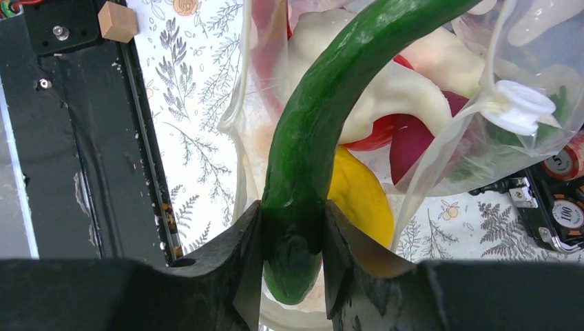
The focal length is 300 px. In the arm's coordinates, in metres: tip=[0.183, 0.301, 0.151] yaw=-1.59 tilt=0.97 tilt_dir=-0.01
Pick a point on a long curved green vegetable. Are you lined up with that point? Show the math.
Long curved green vegetable: at (394, 22)
Going straight down, the gripper lands at: (293, 205)
Error right in the image ≈ 0.031 m
Error up in the image ≈ 0.057 m
Image right, in the arm's axes = (cos(yaw), sin(yaw)) = (cos(-1.59), sin(-1.59)) = (-0.019, -1.000)
Image up, in the arm's axes = (-sin(yaw), cos(yaw)) = (1.000, -0.019)
Move = error right × image right + error up × image up = 0.031 × (-0.019, -1.000) + 0.057 × (1.000, -0.019) = (0.056, -0.032) m
New position = tip + move = (0.183, 0.301) + (0.056, -0.032) = (0.239, 0.269) m
Length of the move = √(0.056² + (-0.032)²) = 0.064 m
Lined up (within 0.02 m)? 0.064 ≥ 0.02, so no
